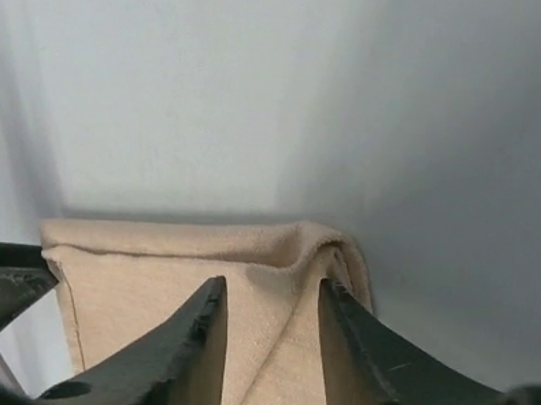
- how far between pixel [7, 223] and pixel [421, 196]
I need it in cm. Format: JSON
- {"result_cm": 44.8}
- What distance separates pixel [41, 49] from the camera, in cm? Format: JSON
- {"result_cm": 31.0}
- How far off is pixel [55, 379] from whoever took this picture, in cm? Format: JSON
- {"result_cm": 50.2}
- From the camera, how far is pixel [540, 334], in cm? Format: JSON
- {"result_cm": 12.5}
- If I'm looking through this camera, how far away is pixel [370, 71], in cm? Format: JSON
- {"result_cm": 14.4}
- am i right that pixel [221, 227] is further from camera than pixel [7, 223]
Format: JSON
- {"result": false}
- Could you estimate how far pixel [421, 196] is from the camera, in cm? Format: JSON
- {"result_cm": 14.1}
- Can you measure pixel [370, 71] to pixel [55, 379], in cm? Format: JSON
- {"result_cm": 47.4}
